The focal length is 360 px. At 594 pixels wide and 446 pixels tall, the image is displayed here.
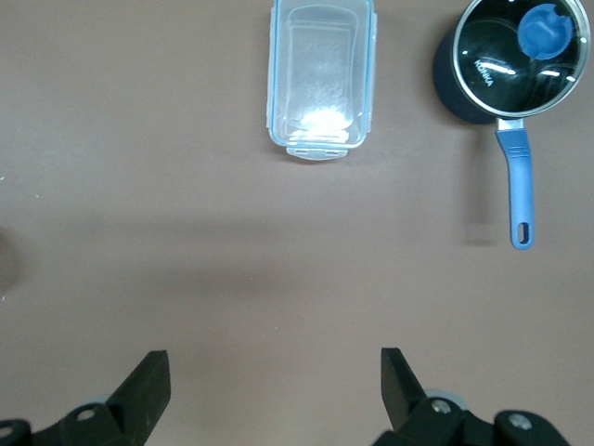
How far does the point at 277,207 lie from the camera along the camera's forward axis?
56.4cm

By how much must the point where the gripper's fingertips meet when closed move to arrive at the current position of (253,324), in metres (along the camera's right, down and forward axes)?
(-0.063, 0.103, 0.419)

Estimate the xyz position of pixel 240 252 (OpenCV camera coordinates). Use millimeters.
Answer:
(-93, 44, 571)

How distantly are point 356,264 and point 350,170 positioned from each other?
14.8 cm

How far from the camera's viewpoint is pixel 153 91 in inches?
21.40

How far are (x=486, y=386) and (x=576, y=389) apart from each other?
15.1cm

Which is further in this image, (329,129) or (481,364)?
(481,364)

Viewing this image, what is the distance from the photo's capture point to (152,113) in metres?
0.547

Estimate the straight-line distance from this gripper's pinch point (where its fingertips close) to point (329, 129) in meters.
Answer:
0.384

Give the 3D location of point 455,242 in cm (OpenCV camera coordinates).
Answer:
(24.8, 2.9, 57.0)

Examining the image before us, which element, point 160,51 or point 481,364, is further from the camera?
point 481,364

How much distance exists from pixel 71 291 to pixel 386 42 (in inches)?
24.82

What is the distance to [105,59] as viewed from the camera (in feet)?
1.766

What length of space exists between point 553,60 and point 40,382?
915mm

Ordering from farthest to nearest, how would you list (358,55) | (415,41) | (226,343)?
(226,343) > (415,41) > (358,55)

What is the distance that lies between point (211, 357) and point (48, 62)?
52.2 cm

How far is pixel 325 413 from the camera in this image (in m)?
0.600

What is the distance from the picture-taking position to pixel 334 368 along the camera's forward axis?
59.1 centimetres

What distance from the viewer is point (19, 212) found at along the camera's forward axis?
0.562 meters

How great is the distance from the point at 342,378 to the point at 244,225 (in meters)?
0.300

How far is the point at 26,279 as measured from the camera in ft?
1.883

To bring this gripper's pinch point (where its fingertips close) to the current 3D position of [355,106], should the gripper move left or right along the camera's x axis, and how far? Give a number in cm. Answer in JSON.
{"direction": "right", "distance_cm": 8.6}

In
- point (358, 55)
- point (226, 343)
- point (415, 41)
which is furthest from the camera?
point (226, 343)

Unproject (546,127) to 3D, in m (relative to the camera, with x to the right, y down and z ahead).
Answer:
(0.382, -0.149, 0.550)

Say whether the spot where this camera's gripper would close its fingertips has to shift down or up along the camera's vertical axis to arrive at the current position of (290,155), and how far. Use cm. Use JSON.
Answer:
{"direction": "up", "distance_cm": 16.6}

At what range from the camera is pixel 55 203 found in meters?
0.561

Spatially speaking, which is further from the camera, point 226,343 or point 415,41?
point 226,343
